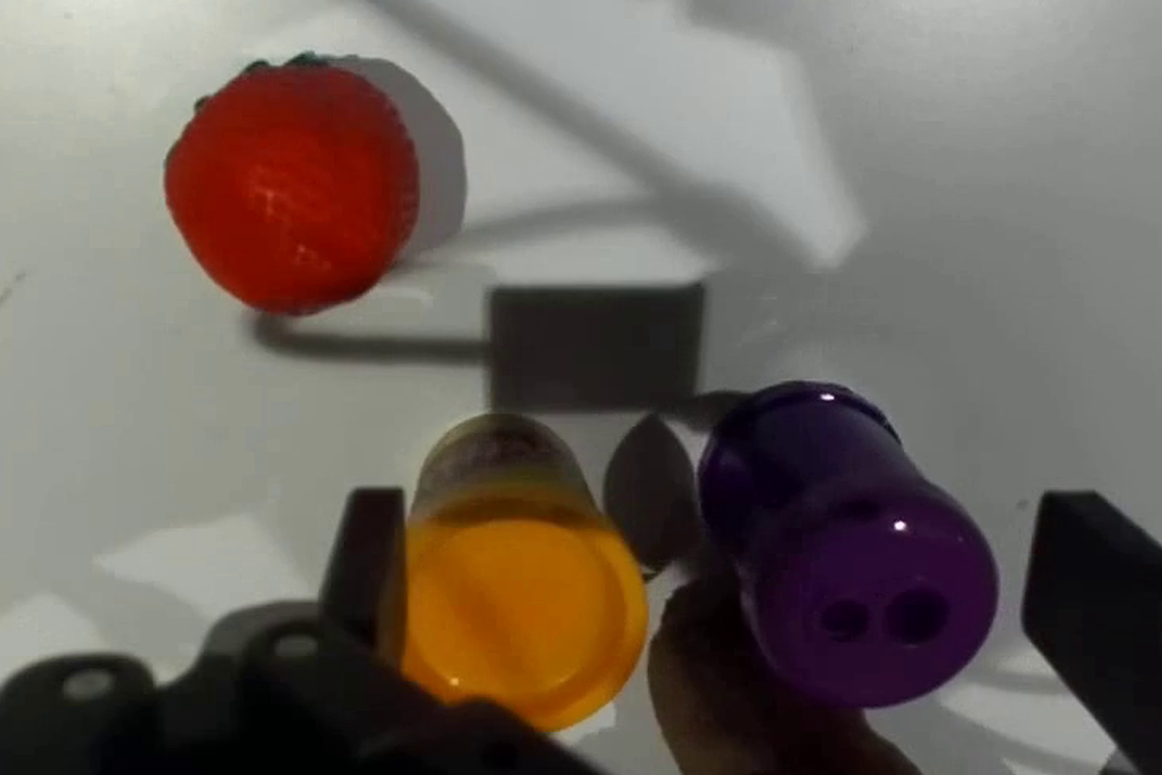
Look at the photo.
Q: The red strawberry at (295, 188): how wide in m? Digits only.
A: 0.046
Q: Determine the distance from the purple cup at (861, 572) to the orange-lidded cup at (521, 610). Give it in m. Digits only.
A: 0.062
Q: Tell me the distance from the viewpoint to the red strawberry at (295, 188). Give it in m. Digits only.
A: 0.197
